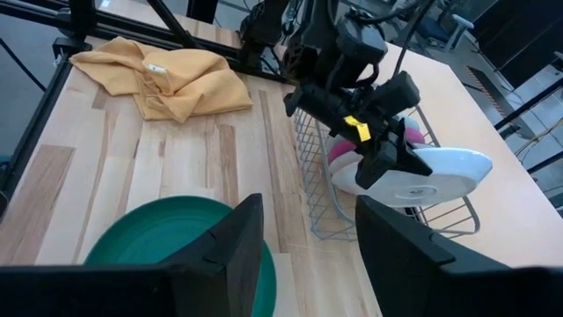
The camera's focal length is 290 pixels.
**How far apart, point to point, are the spot at <113, 212> and the spot at <506, 57>?
1: 280.4 cm
2: 759.8 cm
3: 461.5 cm
4: 1250.7 cm**
3

**Could you work out the distance between the spot at <51, 263> and the spot at <545, 187>?
1: 340.6 cm
2: 630.9 cm**
1

**ok so the spot at <199, 167> and the spot at <113, 212>, which one is further away from the camera in this shot
1: the spot at <199, 167>
2: the spot at <113, 212>**
1

**The spot at <51, 263> is how far from the camera?
1: 16.9 cm
2: 36.1 cm**
2

